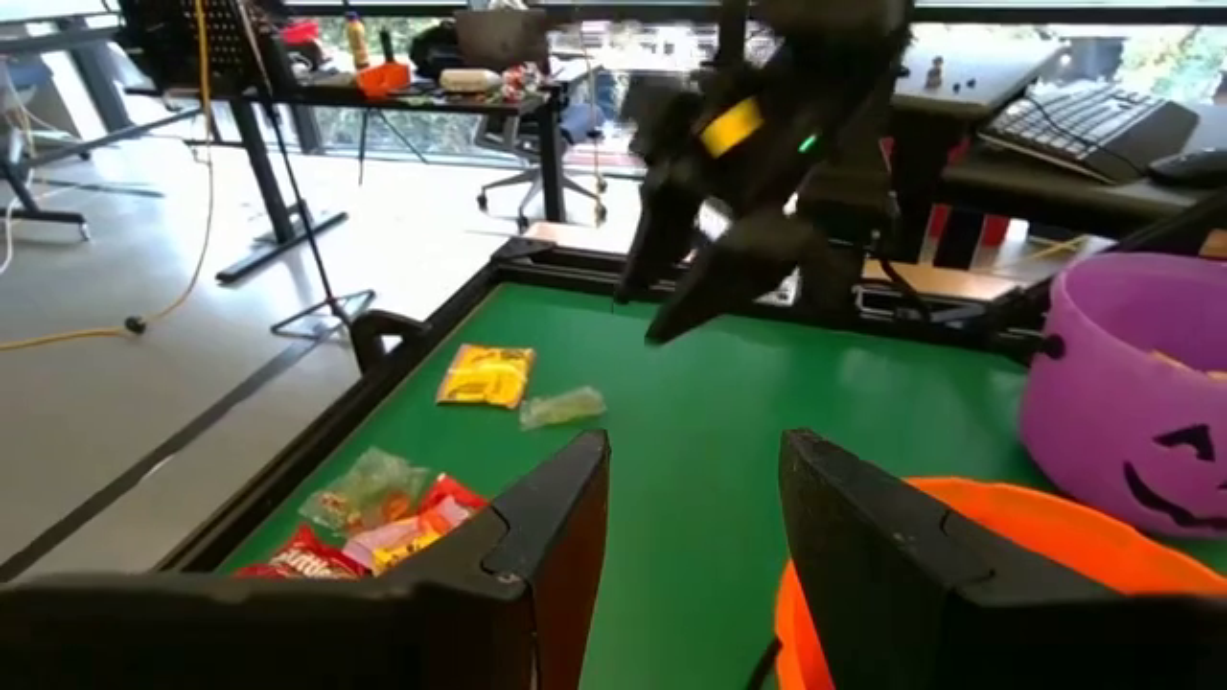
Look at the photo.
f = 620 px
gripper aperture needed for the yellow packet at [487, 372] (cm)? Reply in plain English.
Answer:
7.4 centimetres
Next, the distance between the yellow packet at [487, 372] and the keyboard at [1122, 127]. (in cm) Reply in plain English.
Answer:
roughly 94.3 centimetres
